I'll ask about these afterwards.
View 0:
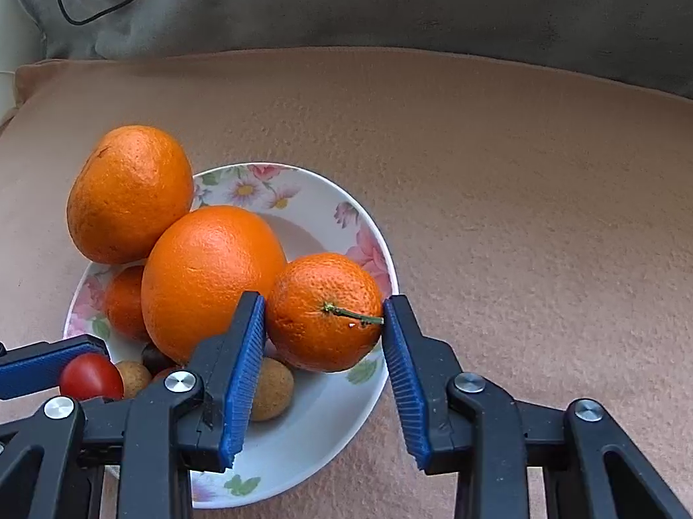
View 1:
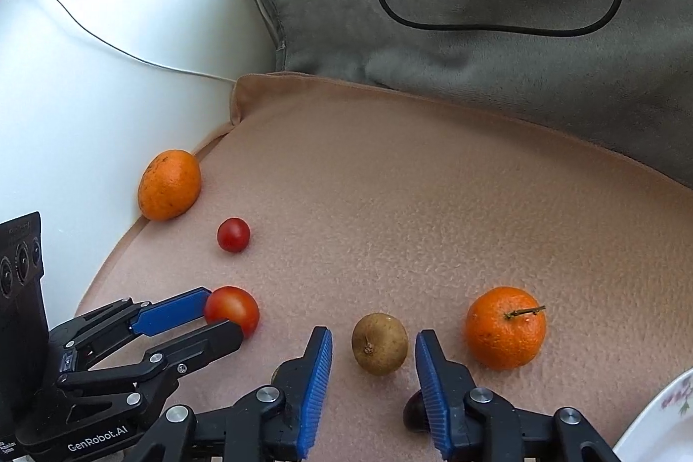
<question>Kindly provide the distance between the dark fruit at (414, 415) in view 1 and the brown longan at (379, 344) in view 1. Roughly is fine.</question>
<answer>approx. 0.03 m</answer>
